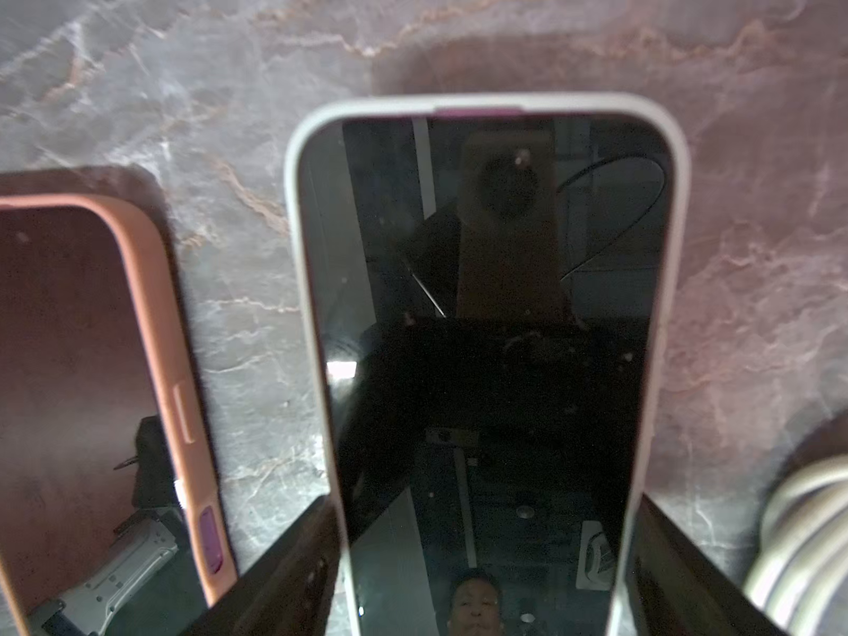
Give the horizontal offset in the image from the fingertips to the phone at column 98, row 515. left: 12.2 cm
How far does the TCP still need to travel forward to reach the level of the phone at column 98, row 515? about 1.2 cm
